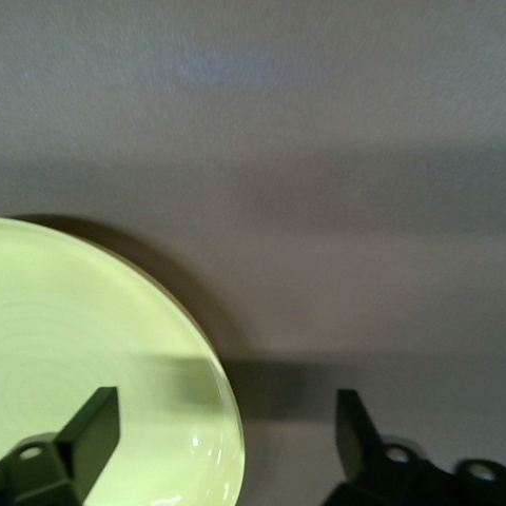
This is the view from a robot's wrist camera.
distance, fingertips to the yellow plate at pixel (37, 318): 8.6 cm
